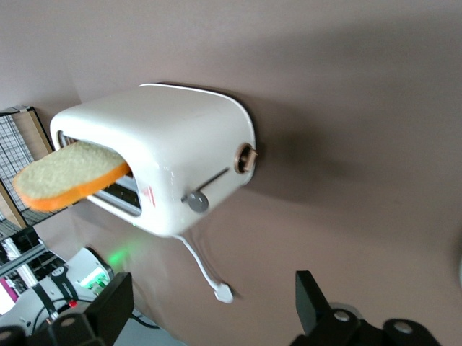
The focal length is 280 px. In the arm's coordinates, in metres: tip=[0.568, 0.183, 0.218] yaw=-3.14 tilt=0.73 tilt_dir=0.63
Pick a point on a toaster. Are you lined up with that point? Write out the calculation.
Toaster: pixel (156, 166)
Going straight down, the gripper lands at: (339, 138)
Error right in the picture ≈ -0.121 m
Error up in the picture ≈ 0.001 m
Picture right, in the arm's axes = (cos(yaw), sin(yaw)) = (cos(-3.14), sin(-3.14)) = (-1.000, -0.002)
Picture up, in the arm's axes = (-sin(yaw), cos(yaw)) = (0.002, -1.000)
Move = error right × picture right + error up × picture up = -0.121 × (-1.000, -0.002) + 0.001 × (0.002, -1.000) = (0.121, -0.001) m
New position = tip + move = (0.568, 0.183) + (0.121, -0.001) = (0.689, 0.182) m
Length of the move = √(0.121² + (-0.001)²) = 0.121 m
Lined up (within 0.02 m)? 0.121 ≥ 0.02, so no
